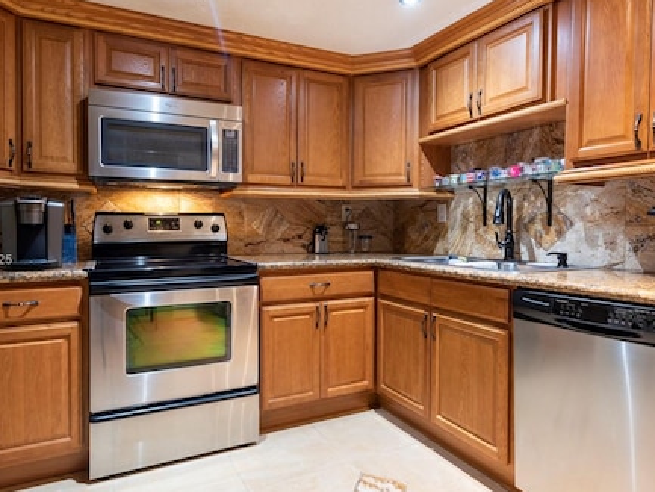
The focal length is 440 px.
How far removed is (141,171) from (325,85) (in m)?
1.37

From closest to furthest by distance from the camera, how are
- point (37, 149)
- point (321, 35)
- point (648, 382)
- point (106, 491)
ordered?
point (648, 382) → point (106, 491) → point (37, 149) → point (321, 35)

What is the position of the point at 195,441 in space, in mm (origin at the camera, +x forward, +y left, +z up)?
(2192, 673, -994)

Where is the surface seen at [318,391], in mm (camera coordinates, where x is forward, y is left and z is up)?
(2595, 60, -859)

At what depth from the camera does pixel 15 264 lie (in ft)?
6.59

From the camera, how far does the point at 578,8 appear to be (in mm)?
2048

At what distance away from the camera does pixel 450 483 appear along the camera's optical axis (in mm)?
2022

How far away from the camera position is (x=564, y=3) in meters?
2.12

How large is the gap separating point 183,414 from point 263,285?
2.54 feet

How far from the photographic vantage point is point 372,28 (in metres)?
2.67

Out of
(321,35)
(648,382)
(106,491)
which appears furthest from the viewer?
(321,35)

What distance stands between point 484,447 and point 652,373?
839 millimetres

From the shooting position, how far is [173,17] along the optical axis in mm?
2472

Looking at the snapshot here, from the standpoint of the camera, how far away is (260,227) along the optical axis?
124 inches

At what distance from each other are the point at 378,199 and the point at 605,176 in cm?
151

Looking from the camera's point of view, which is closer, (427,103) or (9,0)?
(9,0)

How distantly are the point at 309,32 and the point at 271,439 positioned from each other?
237cm

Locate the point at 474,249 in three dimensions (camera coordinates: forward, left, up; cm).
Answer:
(294, -94, -2)

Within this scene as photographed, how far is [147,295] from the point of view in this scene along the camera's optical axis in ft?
6.77

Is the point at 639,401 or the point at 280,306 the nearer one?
the point at 639,401

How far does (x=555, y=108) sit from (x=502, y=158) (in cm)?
61

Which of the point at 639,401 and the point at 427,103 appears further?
the point at 427,103

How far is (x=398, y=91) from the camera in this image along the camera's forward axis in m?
3.04
